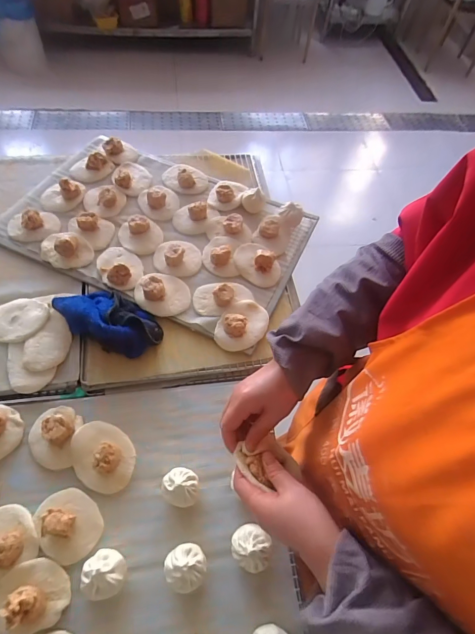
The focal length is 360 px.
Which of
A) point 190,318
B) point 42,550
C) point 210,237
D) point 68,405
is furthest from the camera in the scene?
point 210,237

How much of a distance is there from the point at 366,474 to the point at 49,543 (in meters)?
0.443

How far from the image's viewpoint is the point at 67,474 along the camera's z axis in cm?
53.6

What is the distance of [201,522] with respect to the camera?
0.523 metres

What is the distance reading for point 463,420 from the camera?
224mm

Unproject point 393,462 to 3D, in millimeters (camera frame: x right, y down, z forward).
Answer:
(117, 108, 270)

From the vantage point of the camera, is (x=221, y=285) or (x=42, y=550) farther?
(x=221, y=285)

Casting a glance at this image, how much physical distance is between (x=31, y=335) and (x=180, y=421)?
29.7cm

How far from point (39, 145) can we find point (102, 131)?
0.383m

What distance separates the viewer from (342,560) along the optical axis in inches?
12.77

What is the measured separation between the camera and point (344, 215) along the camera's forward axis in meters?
2.270

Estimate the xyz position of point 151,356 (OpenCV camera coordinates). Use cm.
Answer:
(-15.1, 6.9, 62.5)

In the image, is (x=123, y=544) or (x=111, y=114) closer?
(x=123, y=544)

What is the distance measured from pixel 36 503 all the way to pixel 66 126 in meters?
2.372

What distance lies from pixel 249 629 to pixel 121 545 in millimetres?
197

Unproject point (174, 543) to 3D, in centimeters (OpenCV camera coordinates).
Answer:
(-8.8, 31.7, 50.3)

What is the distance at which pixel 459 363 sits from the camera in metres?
0.241

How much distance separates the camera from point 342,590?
308 millimetres

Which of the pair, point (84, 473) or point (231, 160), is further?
point (231, 160)

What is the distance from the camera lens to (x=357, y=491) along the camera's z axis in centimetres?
30.8

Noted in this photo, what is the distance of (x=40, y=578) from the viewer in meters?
0.464

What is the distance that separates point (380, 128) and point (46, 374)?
2.593 m

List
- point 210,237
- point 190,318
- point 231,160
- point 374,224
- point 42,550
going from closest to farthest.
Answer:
point 42,550, point 190,318, point 210,237, point 231,160, point 374,224
